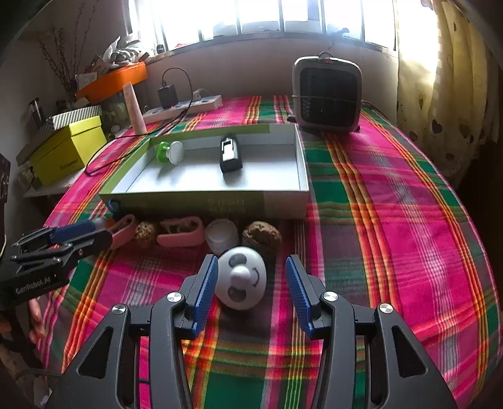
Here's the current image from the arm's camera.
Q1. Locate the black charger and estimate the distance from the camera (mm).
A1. 230,154, 230mm

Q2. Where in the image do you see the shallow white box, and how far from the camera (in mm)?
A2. 283,206, 165mm

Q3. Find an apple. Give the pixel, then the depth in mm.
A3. No apple in view, so I can't say.

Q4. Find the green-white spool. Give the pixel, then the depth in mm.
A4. 171,152, 252mm

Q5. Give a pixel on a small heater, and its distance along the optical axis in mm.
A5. 327,96, 251mm

